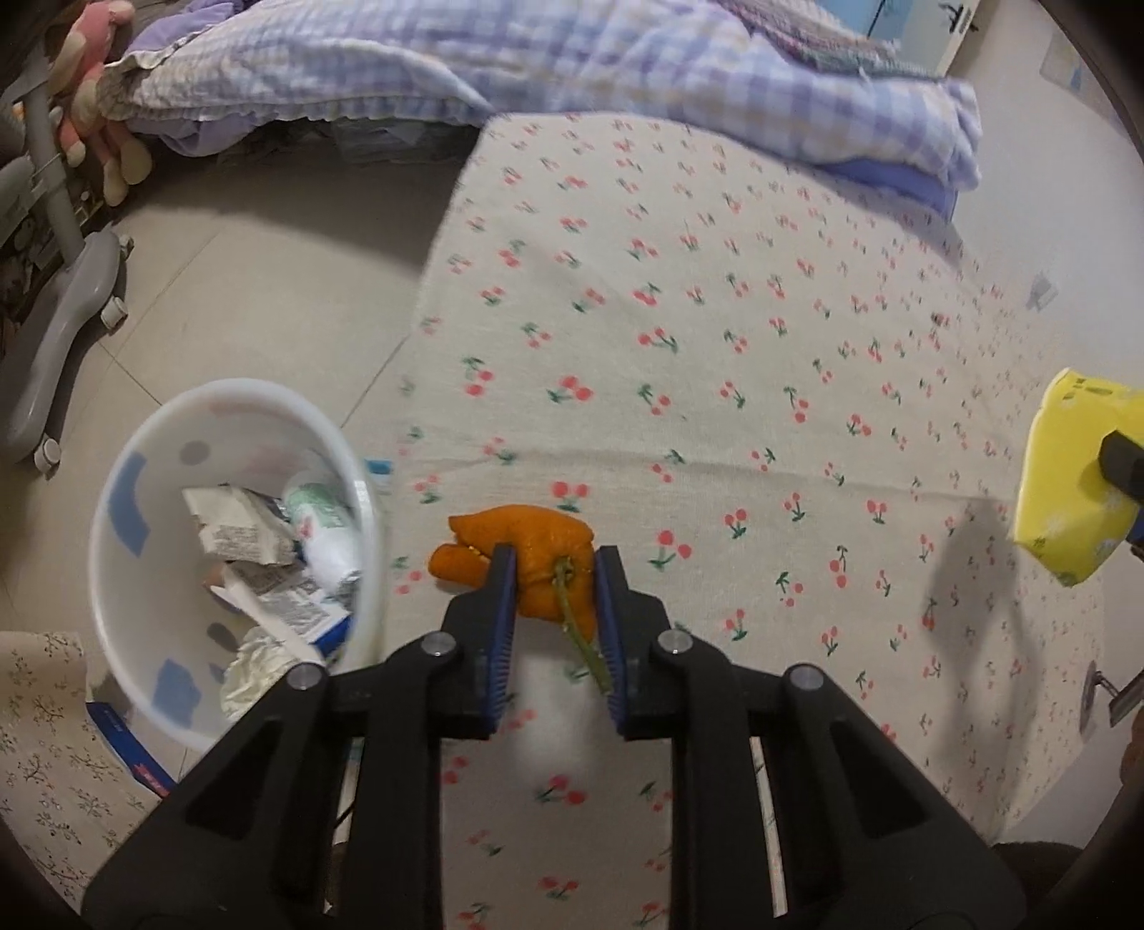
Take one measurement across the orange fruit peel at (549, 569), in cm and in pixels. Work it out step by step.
Physical size ≈ 3.4 cm
Edge pixels: (519, 615), (581, 521)
Size in pixels = √((581 - 519)² + (615 - 521)²) = 113 px
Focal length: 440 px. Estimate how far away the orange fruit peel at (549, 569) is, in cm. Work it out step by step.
Distance = focal length × physical size / size in pixels = 440 × 3.4 / 113 = 13.2 cm
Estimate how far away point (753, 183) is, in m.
0.264
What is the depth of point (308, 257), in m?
0.611
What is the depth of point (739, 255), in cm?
22.5
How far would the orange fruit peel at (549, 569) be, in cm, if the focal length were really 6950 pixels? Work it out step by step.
Distance = focal length × physical size / size in pixels = 6950 × 3.4 / 113 = 209.1 cm
